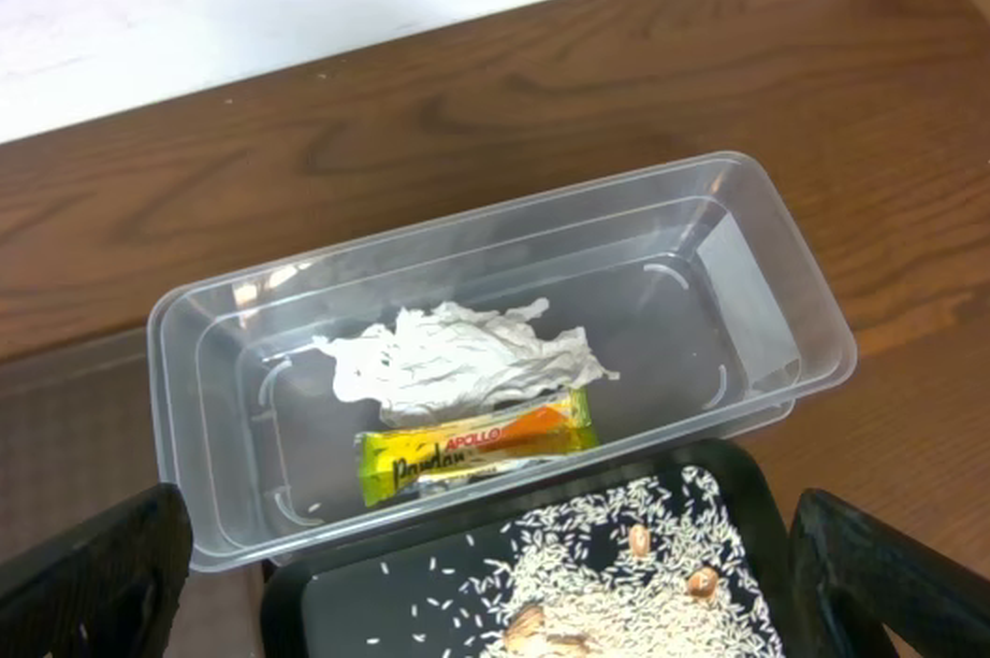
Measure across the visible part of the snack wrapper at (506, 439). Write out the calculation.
True span ≈ 13.5 cm
Endpoints: (360, 471), (590, 422)
Span in pixels = √((590 - 360)² + (471 - 422)²) = 235 px
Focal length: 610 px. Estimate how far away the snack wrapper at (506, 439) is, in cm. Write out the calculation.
Distance from the camera = focal length · true span / span in pixels = 610 · 13.5 / 235 = 35.0 cm
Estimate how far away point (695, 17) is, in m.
0.502
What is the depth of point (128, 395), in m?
0.377
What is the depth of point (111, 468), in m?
0.361
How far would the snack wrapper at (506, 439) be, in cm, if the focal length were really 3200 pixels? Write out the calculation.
Distance from the camera = focal length · true span / span in pixels = 3200 · 13.5 / 235 = 183.8 cm
